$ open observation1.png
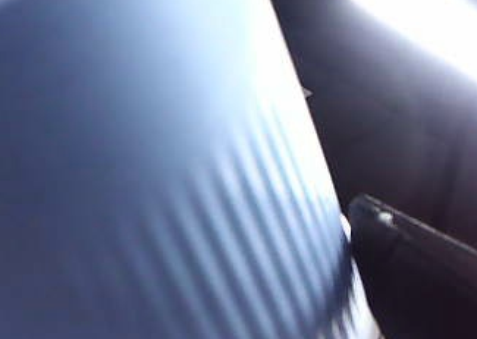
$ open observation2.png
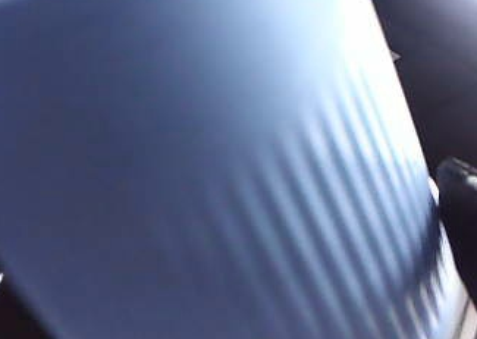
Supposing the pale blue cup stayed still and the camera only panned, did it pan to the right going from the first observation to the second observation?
no
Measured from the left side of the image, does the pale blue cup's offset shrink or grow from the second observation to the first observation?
shrink
